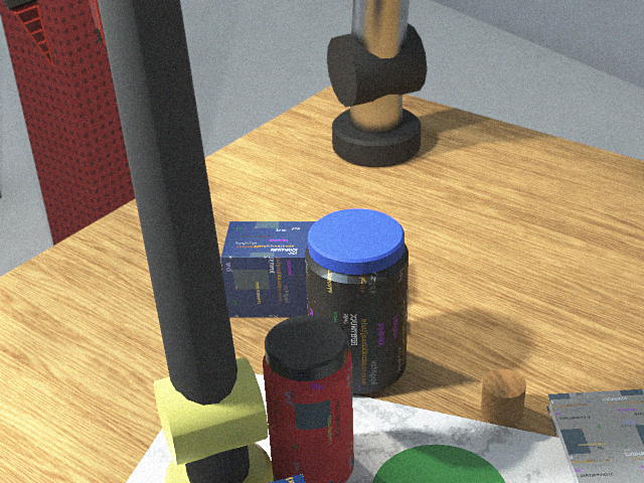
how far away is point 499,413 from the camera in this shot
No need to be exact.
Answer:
about 30 inches
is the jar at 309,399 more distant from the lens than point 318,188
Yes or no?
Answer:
no
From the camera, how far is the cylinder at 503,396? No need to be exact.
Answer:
about 30 inches
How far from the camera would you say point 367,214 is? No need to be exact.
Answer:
about 31 inches
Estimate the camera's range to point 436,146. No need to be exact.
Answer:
about 47 inches
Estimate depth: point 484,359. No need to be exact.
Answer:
about 33 inches
